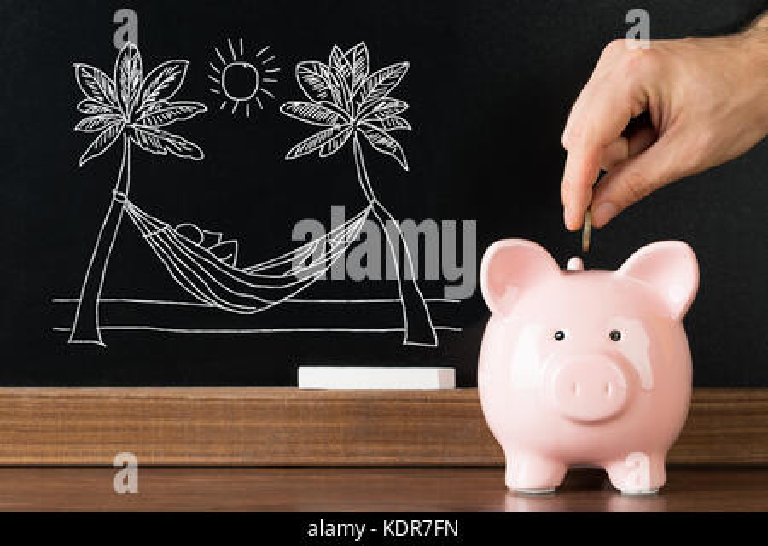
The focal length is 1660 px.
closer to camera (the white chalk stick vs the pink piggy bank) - The pink piggy bank
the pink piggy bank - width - 10 centimeters
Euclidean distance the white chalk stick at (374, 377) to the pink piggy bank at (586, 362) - 18 centimeters
